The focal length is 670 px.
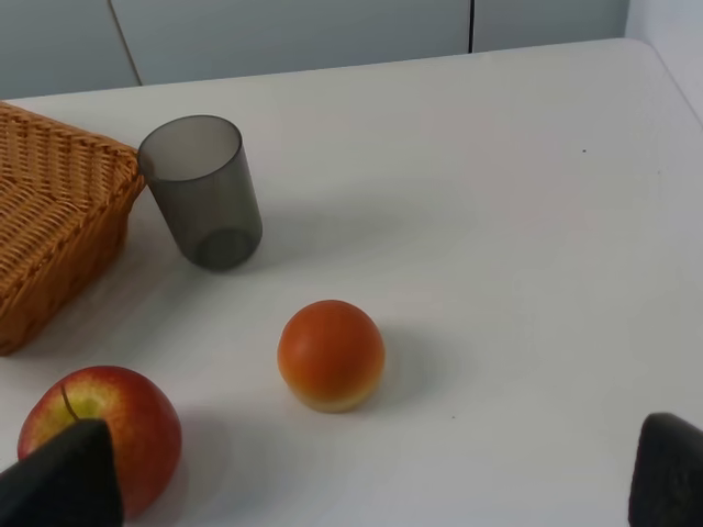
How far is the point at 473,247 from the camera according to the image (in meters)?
0.50

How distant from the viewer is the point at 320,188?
1.824 feet

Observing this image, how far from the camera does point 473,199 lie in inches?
21.06

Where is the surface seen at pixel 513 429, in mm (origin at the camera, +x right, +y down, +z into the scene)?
(96, 99, 404)

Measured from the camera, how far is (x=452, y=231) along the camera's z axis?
0.52 meters

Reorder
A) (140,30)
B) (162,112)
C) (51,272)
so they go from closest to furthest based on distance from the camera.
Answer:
(51,272)
(162,112)
(140,30)

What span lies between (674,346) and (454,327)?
0.14m

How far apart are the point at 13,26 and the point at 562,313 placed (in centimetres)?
73.0

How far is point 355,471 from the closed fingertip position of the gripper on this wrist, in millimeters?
289

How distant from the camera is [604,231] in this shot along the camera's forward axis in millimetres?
504

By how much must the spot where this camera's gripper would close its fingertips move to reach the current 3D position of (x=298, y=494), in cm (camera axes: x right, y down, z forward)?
(-3.5, 10.2, 26.7)

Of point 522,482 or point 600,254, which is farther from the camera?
point 600,254

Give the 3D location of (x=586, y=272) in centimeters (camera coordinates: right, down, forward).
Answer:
(16.5, 0.5, 47.9)

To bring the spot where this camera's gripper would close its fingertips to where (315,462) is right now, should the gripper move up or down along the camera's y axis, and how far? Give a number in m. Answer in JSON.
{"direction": "down", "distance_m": 0.088}

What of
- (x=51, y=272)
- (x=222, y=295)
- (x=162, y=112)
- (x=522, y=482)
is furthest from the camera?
(x=162, y=112)

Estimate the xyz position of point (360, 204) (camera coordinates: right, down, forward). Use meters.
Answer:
(0.005, -0.049, 0.540)

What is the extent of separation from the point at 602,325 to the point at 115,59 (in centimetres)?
68.2

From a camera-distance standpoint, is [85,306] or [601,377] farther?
[85,306]

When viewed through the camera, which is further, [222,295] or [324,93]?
[324,93]

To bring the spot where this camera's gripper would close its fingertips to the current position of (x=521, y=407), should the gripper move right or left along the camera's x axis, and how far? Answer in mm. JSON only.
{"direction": "right", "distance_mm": 100}

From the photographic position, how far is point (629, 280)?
471 millimetres

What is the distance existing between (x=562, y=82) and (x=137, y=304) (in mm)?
426

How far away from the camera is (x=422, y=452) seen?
0.40 m

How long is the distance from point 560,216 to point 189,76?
54.8 centimetres

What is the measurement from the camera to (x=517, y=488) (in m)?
0.38

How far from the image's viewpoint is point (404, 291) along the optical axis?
479 millimetres

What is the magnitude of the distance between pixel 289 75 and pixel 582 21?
0.37 m
